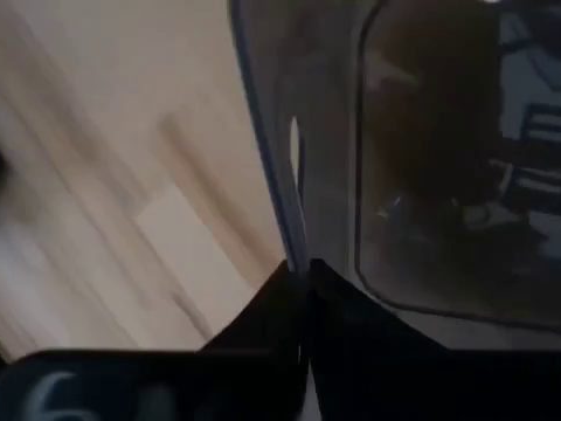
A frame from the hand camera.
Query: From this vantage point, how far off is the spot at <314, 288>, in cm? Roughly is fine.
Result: Around 9 centimetres.
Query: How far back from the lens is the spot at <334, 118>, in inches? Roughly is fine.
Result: I'd estimate 6 inches.
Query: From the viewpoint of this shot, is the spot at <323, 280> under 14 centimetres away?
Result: Yes
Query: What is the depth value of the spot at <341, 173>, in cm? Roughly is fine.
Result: Its depth is about 16 centimetres.
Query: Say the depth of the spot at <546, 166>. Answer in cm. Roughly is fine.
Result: I'd estimate 13 centimetres.
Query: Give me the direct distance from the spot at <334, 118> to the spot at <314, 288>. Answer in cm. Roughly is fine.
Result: I get 9 centimetres.
